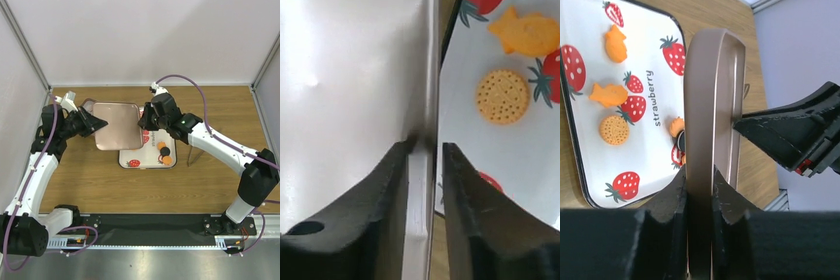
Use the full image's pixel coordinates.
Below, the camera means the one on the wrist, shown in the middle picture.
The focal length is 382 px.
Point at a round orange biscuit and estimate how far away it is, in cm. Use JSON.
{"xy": [503, 95], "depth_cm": 32.8}
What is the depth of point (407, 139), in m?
0.15
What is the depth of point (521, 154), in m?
0.33
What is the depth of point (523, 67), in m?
0.33
